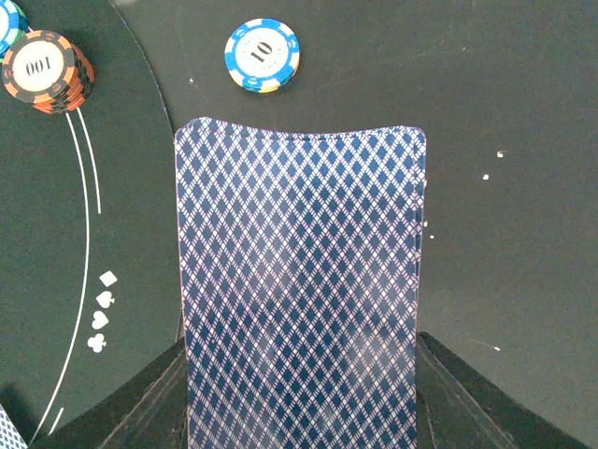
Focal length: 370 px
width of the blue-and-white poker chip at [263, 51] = 3.9 centimetres.
